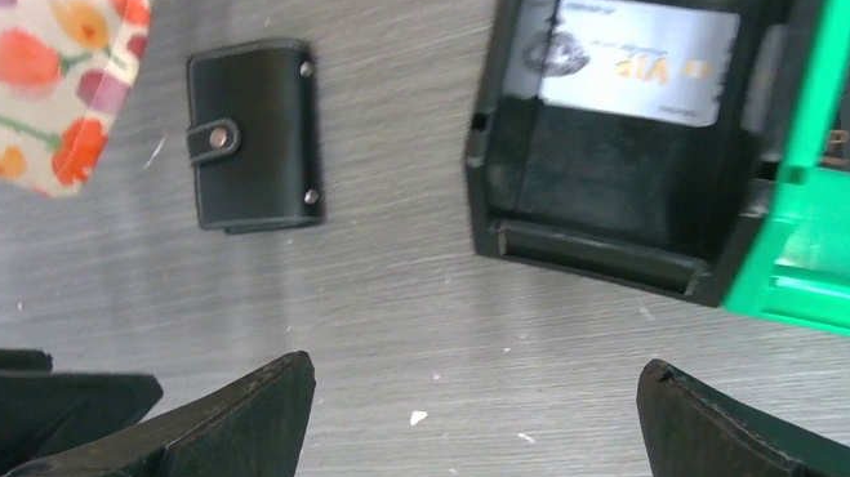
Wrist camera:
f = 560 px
estimated width of the card holder ... 7.9 centimetres.
